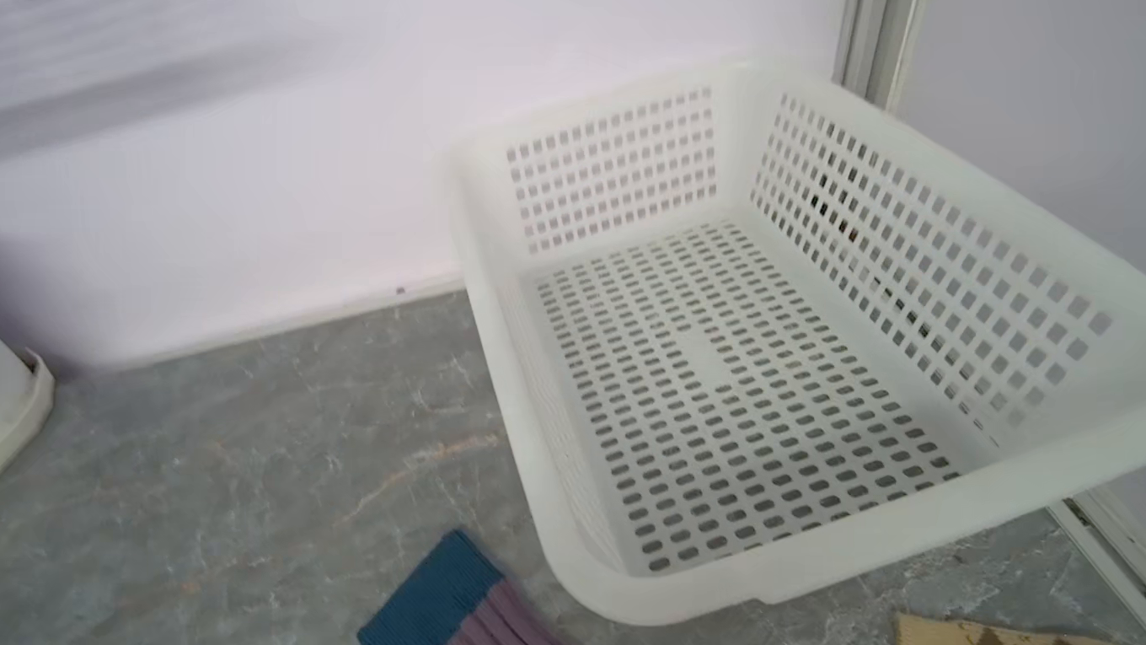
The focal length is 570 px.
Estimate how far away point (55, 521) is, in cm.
38.8
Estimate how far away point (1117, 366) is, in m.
0.243
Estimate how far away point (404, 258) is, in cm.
47.7
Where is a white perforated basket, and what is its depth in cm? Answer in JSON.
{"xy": [814, 357], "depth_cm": 37.0}
